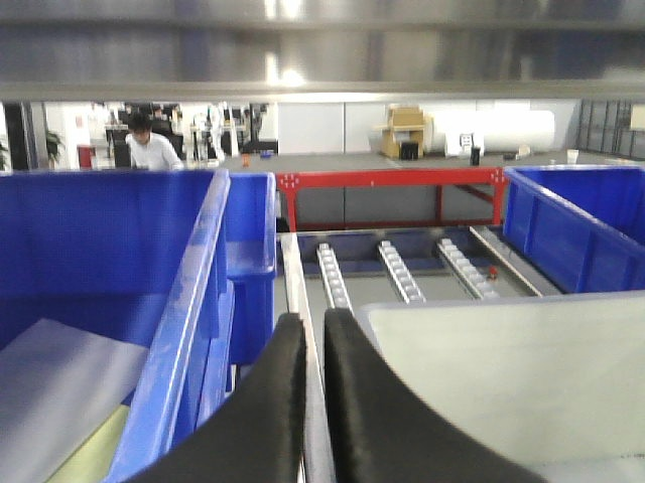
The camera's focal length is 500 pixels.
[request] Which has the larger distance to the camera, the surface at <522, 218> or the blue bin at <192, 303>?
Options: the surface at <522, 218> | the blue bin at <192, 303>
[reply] the surface at <522, 218>
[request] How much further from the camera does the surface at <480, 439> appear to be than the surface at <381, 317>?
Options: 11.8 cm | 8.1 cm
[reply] 8.1 cm
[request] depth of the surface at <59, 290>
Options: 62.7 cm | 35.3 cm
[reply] 62.7 cm
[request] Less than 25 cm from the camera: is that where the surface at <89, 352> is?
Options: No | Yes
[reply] No
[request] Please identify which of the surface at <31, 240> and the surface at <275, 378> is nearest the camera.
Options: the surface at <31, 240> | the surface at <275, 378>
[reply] the surface at <275, 378>
